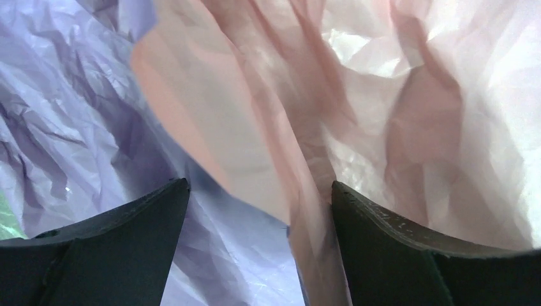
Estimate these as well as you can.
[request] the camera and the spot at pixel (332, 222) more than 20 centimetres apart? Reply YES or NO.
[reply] NO.
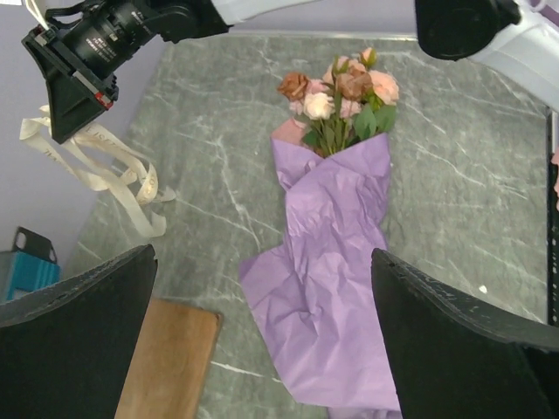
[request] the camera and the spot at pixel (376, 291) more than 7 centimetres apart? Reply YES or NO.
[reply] YES.
